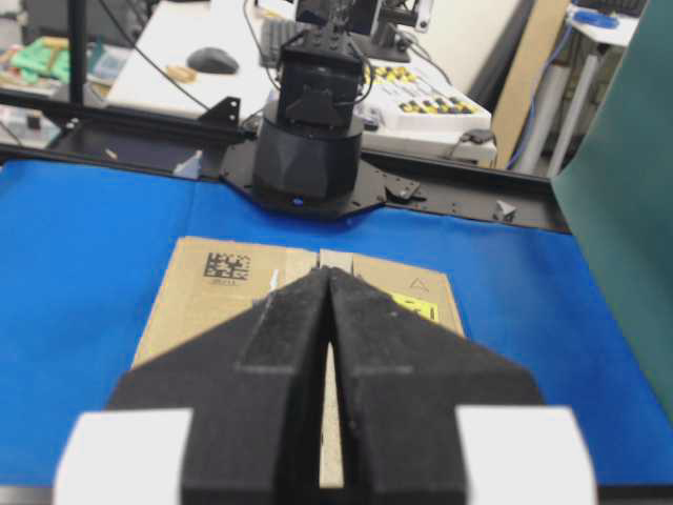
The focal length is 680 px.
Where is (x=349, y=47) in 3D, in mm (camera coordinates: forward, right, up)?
(724, 18, 227)

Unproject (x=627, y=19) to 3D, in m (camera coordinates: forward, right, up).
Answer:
(2.956, 1.277, 1.051)

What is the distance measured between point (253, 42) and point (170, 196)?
83.5 cm

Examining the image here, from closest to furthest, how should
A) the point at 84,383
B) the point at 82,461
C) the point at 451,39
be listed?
the point at 82,461, the point at 84,383, the point at 451,39

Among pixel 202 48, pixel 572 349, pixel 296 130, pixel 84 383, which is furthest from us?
pixel 202 48

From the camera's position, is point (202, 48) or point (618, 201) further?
point (202, 48)

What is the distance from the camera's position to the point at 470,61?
2890 millimetres

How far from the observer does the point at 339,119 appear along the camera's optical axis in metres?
0.755

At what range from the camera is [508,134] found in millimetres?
2922

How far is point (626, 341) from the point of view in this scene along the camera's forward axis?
67.5cm

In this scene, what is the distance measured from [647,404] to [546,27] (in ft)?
8.038

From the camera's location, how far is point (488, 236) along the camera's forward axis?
32.04 inches

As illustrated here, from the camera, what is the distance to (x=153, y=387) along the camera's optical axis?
0.239 feet

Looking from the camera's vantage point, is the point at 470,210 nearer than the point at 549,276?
No

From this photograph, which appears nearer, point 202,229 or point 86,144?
point 202,229

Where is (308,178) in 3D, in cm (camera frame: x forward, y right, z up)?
(77.5, -2.7, 9.5)

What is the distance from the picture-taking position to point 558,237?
2.768 ft

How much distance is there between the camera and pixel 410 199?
87.2 cm

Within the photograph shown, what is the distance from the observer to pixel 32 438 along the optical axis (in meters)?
0.450

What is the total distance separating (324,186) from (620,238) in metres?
0.336

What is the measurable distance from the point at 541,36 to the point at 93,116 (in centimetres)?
227.1

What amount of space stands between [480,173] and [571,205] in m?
0.131

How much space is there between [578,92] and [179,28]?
1.738 m
